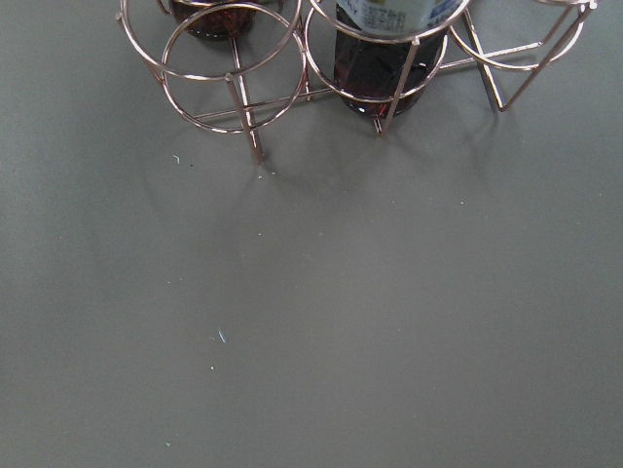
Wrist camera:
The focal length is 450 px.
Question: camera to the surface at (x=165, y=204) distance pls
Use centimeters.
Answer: 31.8

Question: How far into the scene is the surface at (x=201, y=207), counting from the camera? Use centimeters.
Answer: 31.8

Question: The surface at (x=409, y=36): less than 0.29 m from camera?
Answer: yep

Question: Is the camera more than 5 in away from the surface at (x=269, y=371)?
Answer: yep

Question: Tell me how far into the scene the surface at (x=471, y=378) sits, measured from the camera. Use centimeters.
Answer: 29.3

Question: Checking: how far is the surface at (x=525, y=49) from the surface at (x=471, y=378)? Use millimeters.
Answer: 241

